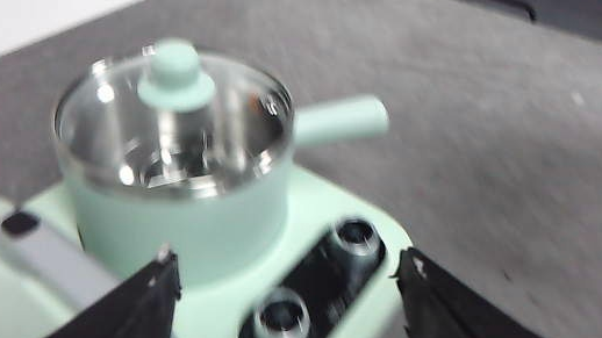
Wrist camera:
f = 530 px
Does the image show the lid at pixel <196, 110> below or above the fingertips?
The lid at pixel <196, 110> appears above the fingertips in the image.

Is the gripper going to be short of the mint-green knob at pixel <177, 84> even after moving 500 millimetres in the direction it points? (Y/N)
N.

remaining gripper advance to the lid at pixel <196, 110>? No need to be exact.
Around 9 inches forward.

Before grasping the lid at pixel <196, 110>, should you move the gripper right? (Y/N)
N.

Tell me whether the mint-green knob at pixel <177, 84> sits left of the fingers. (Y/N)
Y.

